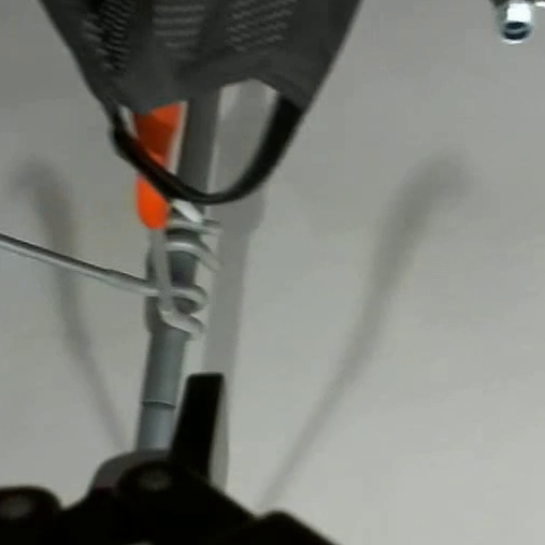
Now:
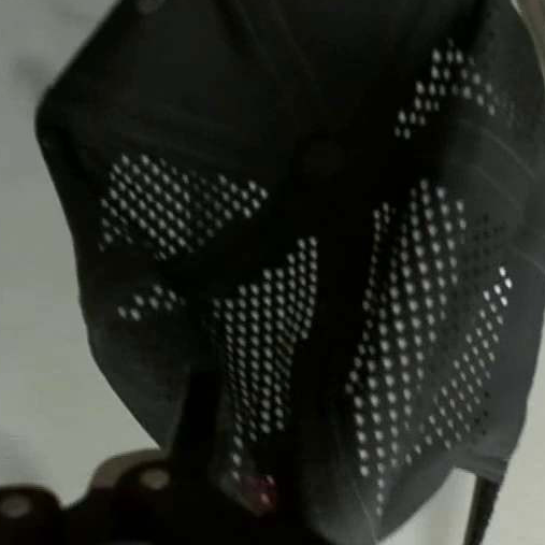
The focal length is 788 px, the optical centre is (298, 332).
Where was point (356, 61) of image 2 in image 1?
out of view
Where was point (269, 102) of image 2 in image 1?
out of view
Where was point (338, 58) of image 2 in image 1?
out of view
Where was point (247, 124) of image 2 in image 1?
out of view
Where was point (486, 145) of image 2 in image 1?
out of view
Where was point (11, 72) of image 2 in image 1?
out of view
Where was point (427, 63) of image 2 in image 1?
out of view
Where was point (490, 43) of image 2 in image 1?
out of view
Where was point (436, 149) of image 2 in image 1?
out of view
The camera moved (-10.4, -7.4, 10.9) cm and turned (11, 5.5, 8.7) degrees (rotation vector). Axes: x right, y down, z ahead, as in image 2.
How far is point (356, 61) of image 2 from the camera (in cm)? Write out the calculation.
In image 1: out of view, so can't triangulate
Depth by eye: about 22.1 cm
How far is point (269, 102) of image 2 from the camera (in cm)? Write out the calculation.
In image 1: out of view, so can't triangulate
Depth by eye: about 23.4 cm
